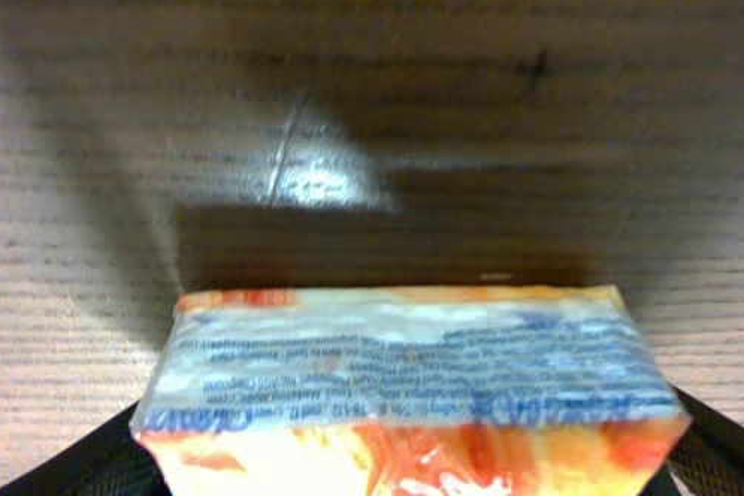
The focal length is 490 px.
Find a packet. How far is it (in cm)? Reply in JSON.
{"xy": [407, 377], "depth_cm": 6.3}
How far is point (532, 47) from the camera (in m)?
0.062
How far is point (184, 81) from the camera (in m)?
0.062
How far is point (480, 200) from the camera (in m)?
0.075
